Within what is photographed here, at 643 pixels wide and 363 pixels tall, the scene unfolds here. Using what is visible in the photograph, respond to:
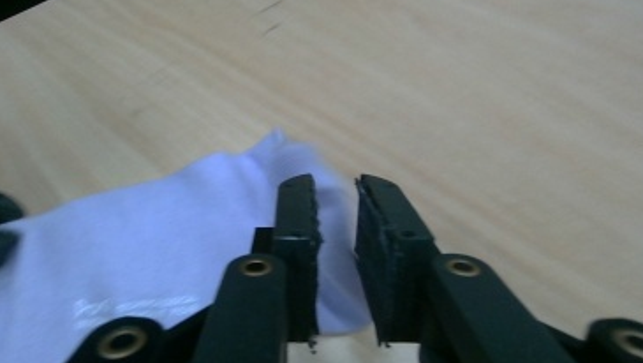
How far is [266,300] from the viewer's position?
0.201 ft

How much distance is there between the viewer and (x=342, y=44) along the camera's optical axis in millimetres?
229

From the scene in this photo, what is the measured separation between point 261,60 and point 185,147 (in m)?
0.073

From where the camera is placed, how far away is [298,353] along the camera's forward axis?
129mm

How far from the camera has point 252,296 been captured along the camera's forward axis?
0.062m

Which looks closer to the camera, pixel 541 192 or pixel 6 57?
pixel 541 192

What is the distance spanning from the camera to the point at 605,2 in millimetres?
241

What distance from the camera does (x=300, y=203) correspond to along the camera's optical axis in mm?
92

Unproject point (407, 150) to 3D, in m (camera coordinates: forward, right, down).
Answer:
(0.179, 0.040, -0.014)

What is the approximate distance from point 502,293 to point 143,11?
0.289 meters

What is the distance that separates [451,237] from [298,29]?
0.528ft

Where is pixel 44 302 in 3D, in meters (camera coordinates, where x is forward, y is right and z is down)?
(0.136, -0.103, 0.045)

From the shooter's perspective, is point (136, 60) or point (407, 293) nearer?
point (407, 293)

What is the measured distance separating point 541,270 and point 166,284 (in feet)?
0.457

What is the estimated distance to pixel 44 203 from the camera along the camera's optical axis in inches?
6.68

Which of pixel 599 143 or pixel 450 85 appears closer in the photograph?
pixel 599 143

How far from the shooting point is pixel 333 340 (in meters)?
0.131
